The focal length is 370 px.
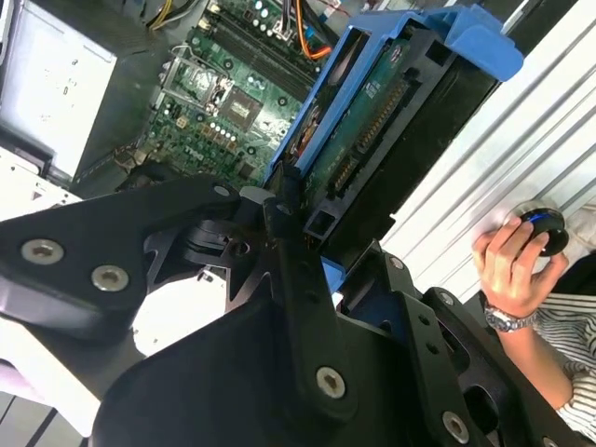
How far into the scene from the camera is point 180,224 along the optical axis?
9.5 cm

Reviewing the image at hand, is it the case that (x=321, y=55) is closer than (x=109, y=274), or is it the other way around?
(x=109, y=274)

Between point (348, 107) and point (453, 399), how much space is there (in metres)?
0.104

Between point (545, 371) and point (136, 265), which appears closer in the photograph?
point (136, 265)

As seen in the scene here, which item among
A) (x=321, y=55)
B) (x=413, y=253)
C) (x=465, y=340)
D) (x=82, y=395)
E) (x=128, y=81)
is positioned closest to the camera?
(x=82, y=395)

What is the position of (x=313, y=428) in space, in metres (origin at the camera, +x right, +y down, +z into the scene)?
(0.003, 0.035, 0.061)

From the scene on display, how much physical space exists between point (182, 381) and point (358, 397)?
3.1 cm

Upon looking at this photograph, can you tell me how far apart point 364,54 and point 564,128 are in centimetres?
43.3

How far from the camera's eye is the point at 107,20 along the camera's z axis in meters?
0.347

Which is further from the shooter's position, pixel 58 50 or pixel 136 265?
pixel 58 50

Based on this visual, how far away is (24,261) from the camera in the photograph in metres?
0.064

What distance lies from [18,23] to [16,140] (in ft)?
0.337

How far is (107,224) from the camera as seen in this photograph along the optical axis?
80 millimetres

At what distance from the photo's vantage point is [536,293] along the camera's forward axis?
506mm

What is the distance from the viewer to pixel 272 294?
88 mm

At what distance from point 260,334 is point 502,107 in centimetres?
47.2

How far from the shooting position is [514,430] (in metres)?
0.085

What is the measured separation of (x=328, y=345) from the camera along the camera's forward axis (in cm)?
7.3

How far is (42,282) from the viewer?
0.062m

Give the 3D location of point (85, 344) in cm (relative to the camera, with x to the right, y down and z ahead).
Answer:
(-3.9, 2.3, 6.7)

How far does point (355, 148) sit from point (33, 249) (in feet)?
0.289

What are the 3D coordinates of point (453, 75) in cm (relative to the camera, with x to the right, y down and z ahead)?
(4.3, -4.0, 10.1)

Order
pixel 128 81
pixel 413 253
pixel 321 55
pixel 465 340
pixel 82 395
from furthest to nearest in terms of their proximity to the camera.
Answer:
1. pixel 413 253
2. pixel 321 55
3. pixel 128 81
4. pixel 465 340
5. pixel 82 395
